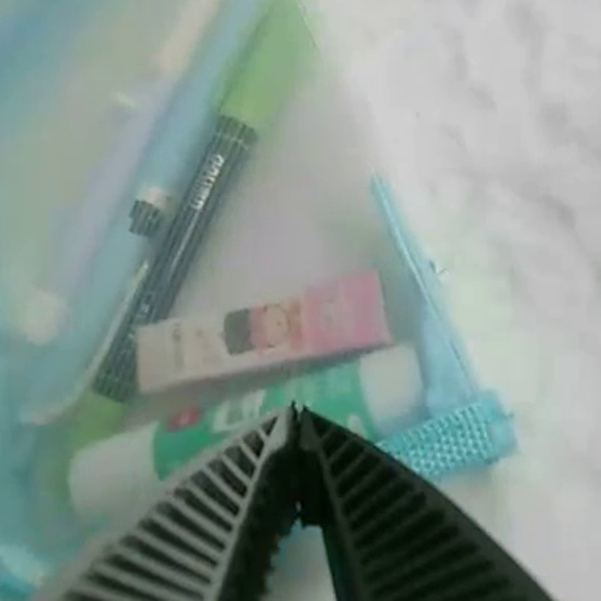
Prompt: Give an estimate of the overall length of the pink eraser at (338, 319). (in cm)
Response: Approx. 6.1 cm

